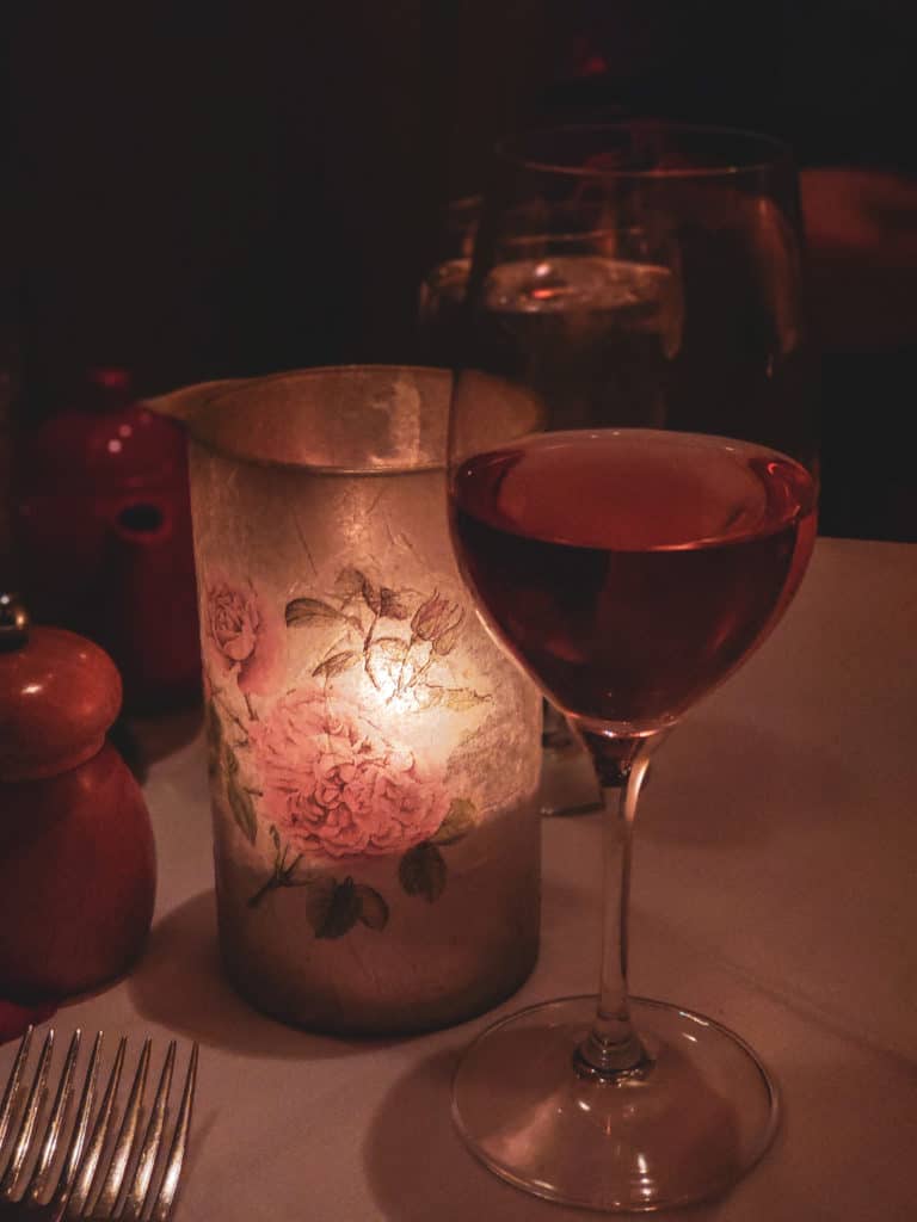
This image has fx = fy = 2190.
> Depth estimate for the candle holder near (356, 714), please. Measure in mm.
464
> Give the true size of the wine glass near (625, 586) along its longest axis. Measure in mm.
216
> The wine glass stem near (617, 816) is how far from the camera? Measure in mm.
459
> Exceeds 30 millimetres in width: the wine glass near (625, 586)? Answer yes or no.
yes
